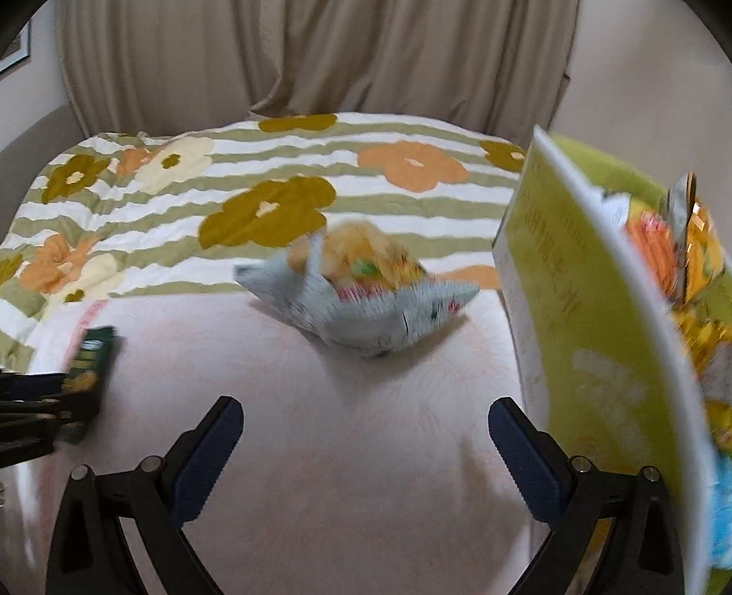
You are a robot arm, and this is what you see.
how far the grey crinkly snack bag @ (363, 305) from the yellow-green box @ (604, 325)
(in inches) Digits only.
Answer:
4.7
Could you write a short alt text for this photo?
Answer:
A robot gripper's view of a shiny packet on a pale surface, with an open box of packets to the right and a flowery striped cloth behind.
What is the Euclidean distance between the spot at pixel (514, 197) and the spot at pixel (400, 354)? (in inches) Digits only.
Answer:
5.6
what depth is the spot at pixel (514, 197) at
(in inches) Digits only.
Answer:
7.6
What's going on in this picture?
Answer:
A gripper with two dark jaws faces a silvery packet on a pale surface, with a second gripper at the left by a small dark item, an open yellow-green box of packets at the right, and a floral striped cloth and beige curtains behind.
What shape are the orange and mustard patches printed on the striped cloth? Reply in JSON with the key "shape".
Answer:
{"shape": "flower"}
Tell me the distance from the camera to the yellow-green box @ (604, 325). (in inches) Digits only.
Answer:
3.6
